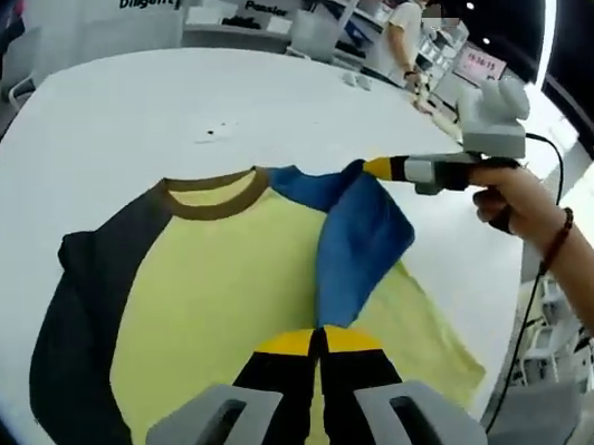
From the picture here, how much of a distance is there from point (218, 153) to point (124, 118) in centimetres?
19.5

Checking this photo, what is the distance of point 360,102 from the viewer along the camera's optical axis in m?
0.694

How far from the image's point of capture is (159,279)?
17.9cm

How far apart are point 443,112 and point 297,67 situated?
1.663m

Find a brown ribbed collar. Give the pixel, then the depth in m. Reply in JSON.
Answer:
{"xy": [214, 192], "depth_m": 0.257}

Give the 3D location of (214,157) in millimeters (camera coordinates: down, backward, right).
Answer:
(-87, -298, -111)

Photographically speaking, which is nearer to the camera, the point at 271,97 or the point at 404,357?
the point at 404,357

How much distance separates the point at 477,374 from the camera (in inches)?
8.04

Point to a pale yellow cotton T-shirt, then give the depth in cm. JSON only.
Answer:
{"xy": [228, 279], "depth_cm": 20.4}

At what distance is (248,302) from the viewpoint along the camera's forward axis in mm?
197

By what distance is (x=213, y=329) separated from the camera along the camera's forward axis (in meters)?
0.172

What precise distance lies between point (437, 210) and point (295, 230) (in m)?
0.329

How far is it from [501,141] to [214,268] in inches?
10.87

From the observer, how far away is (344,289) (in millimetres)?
189

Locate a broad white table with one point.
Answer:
(116, 100)

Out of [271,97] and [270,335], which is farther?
[271,97]

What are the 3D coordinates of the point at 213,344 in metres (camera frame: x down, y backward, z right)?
(0.097, -0.164, -0.068)

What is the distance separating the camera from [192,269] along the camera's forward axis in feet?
0.645

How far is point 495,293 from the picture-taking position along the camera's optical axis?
1.098ft

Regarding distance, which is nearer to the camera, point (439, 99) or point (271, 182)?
point (271, 182)
